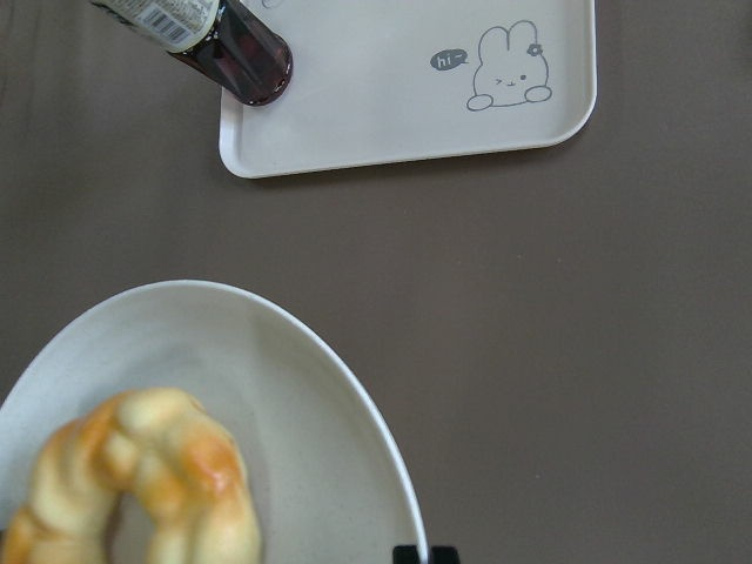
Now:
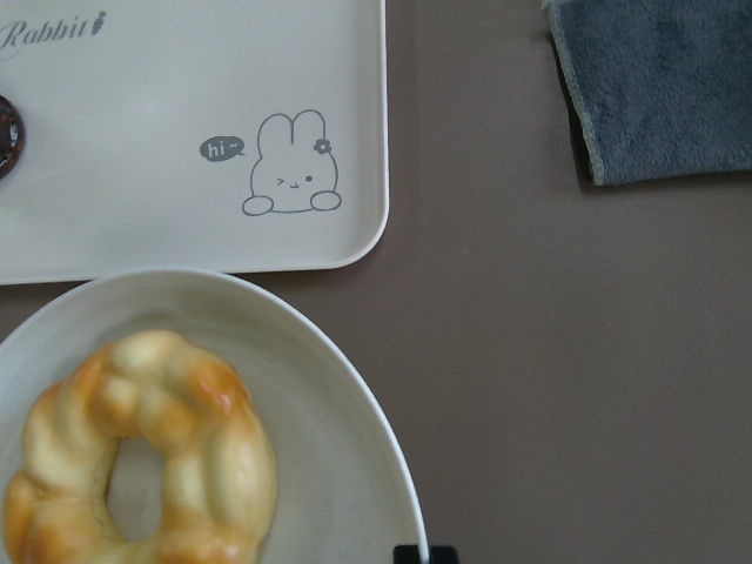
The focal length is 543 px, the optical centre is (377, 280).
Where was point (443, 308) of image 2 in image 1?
[642, 175]
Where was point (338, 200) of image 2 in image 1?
[549, 92]
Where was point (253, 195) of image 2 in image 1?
[475, 94]
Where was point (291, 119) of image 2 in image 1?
[507, 30]
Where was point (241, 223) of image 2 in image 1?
[466, 117]
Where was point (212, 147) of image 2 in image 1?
[440, 59]
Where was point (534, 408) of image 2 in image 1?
[725, 255]
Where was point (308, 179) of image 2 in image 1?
[522, 77]
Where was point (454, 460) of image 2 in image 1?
[650, 297]
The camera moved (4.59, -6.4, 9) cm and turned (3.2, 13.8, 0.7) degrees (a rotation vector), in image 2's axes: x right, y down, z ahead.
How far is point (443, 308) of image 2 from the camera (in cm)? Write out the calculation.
In image 1: (642, 175)
Lens distortion: small
Corrected for the turn = (642, 175) rotated by (-3.2, -13.8, -0.7) degrees = (492, 211)
Shift in y = 211 - 308 = -97 px
Pixels from centre = 211 - 280 = -69 px
Depth = (focal length · move down - pixels from centre · move ahead) / shift = (543 · (-6.4) - (-69) · 9) / (-97) = (-3475.2 - (-621)) / (-97) = -2854.2 / (-97) = 29.4 cm
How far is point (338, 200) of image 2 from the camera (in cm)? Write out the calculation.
In image 1: (549, 92)
Lens distortion: small
Corrected for the turn = (549, 92) rotated by (-3.2, -13.8, -0.7) degrees = (409, 132)
Shift in x = 409 - 338 = 71 px
Pixels from centre = 409 - 377 = 32 px
Depth = (focal length · move right - pixels from centre · move ahead) / shift = (543 · 4.59 - 32 · 9) / 71 = (2492.37 - 288) / 71 = 2204.37 / 71 = 31.0 cm
